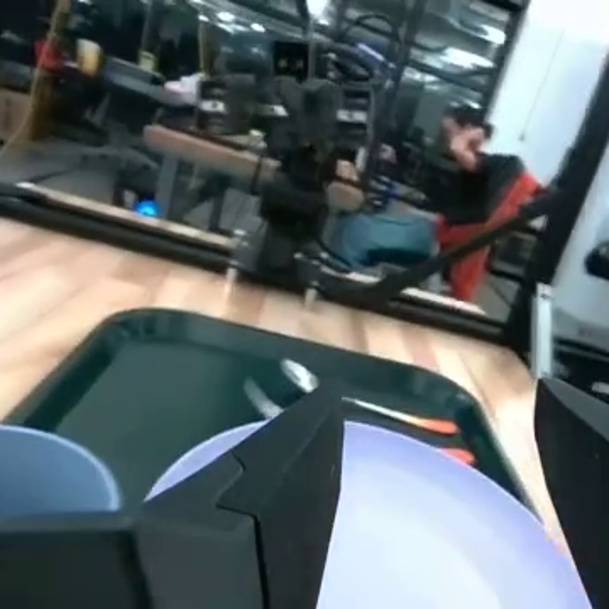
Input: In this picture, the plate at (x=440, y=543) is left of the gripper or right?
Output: right
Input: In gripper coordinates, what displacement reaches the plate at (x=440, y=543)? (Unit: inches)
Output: right: 0.9 in; down: 8.3 in; forward: 7.4 in
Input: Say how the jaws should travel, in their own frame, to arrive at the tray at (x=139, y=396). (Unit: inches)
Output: left: 7.8 in; down: 5.8 in; forward: 10.6 in
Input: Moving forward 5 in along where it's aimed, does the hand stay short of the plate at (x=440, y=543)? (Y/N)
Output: Y
